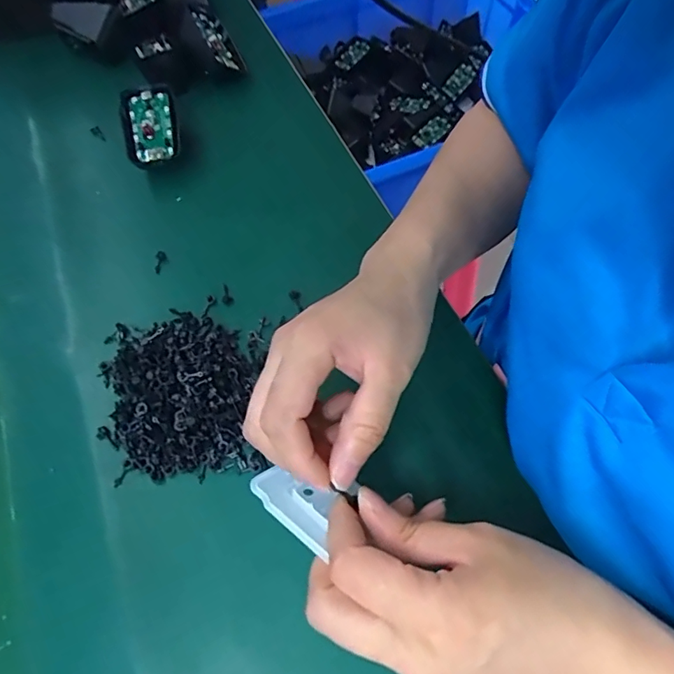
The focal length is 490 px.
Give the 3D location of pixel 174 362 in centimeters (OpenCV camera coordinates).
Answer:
(-10.3, 1.6, 31.0)

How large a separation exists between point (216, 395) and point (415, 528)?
146mm

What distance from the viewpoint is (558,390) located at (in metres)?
0.215

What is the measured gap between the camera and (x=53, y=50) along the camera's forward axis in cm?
46.3

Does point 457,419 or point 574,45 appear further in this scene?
point 457,419

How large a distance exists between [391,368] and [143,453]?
16.0 centimetres

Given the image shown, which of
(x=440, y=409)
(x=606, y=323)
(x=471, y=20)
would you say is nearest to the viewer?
(x=606, y=323)

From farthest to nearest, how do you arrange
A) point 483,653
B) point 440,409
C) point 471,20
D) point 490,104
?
point 471,20
point 490,104
point 440,409
point 483,653

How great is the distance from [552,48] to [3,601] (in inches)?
22.00

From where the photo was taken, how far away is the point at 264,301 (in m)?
0.632

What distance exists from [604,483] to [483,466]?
83 millimetres

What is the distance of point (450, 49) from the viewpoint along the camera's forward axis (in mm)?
809

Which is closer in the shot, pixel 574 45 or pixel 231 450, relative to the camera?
pixel 574 45

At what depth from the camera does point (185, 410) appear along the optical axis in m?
0.291

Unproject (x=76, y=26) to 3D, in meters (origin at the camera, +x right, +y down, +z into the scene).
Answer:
(-0.266, -0.317, 0.502)

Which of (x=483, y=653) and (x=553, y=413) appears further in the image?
(x=553, y=413)

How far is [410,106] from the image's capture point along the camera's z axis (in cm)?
77.0

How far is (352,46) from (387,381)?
28.99 inches

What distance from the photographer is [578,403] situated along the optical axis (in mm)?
208

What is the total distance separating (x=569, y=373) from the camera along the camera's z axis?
207mm

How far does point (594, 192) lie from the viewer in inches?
7.67

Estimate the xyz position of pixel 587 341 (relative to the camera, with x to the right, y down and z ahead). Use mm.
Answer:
(100, 2, 198)

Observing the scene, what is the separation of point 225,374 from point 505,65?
26.8cm
